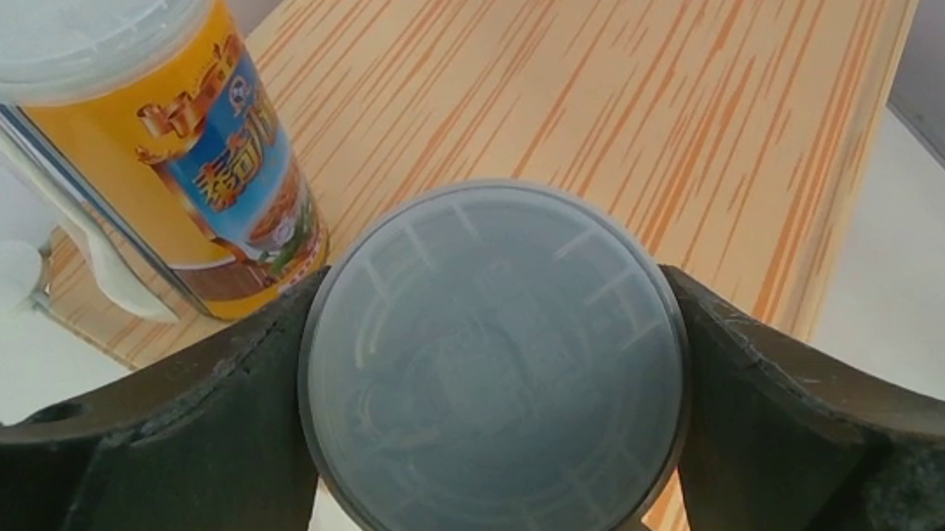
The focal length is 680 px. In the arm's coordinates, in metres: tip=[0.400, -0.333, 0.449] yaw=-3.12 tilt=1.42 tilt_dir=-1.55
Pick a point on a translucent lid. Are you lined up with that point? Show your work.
Translucent lid: pixel (491, 362)
Going straight down, the gripper lands at: (496, 286)
Error right in the image ≈ -0.001 m
Error up in the image ≈ -0.026 m
Image right, in the arm's axes = (cos(yaw), sin(yaw)) = (cos(-3.12), sin(-3.12)) = (-1.000, -0.022)
Image up, in the arm's axes = (-sin(yaw), cos(yaw)) = (0.022, -1.000)
Move = error right × image right + error up × image up = -0.001 × (-1.000, -0.022) + (-0.026) × (0.022, -1.000) = (0.000, 0.026) m
Goal = tip + move = (0.400, -0.333) + (0.000, 0.026) = (0.400, -0.307) m
Distance to move = √(0.000² + 0.026²) = 0.026 m
Lined up (within 0.02 m)? 0.026 ≥ 0.02, so no
